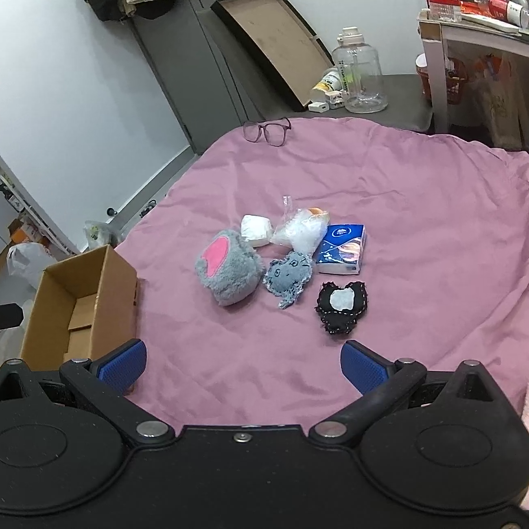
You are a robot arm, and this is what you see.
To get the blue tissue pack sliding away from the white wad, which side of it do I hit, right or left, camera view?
left
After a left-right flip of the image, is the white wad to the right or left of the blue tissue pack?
right
